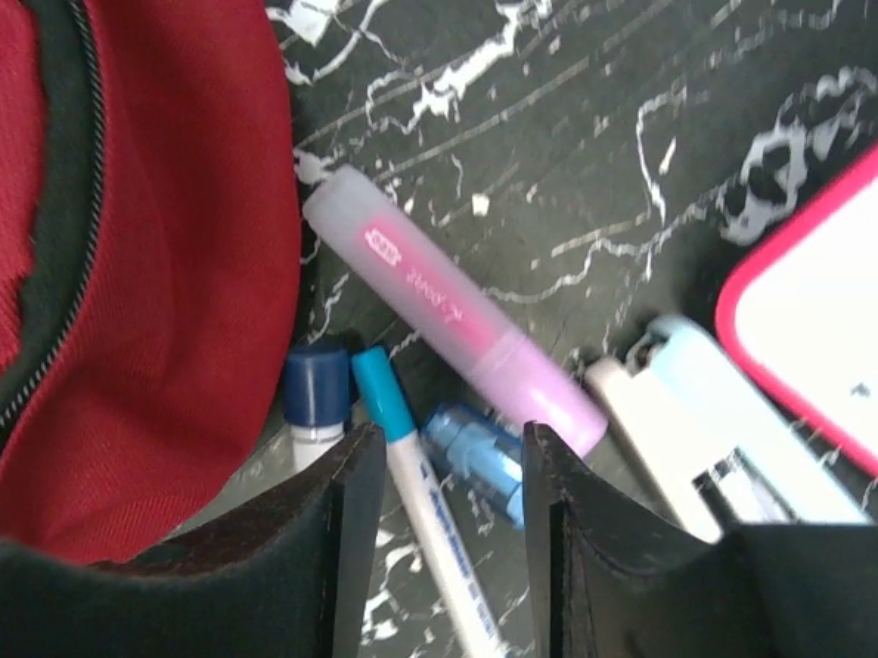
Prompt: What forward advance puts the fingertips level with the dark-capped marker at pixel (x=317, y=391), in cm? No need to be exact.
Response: 4 cm

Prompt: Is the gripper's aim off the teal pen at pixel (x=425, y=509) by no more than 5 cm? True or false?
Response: false

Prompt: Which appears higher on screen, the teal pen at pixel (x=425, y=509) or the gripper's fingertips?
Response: the gripper's fingertips

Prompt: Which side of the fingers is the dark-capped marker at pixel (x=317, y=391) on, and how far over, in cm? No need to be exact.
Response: left: 4 cm

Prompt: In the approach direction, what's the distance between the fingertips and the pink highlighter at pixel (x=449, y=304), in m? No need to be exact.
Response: 0.06 m

